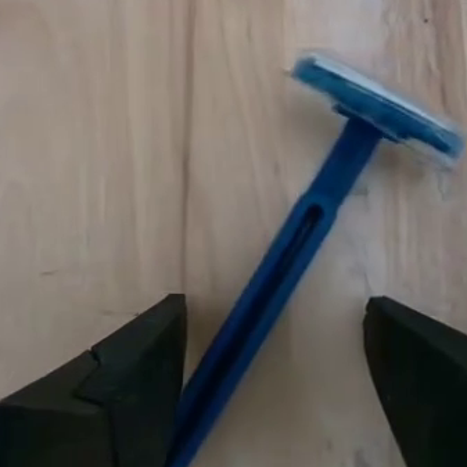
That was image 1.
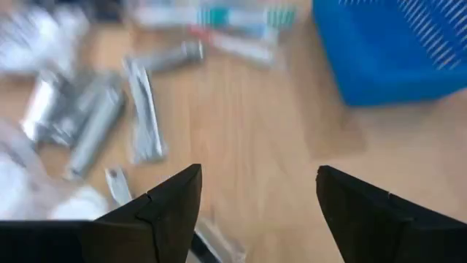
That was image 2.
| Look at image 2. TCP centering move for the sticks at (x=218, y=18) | Left by 3 cm, up by 8 cm. |
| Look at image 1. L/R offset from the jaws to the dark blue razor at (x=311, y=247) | Right by 1 cm. |
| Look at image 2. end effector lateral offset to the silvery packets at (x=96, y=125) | Left by 13 cm. |
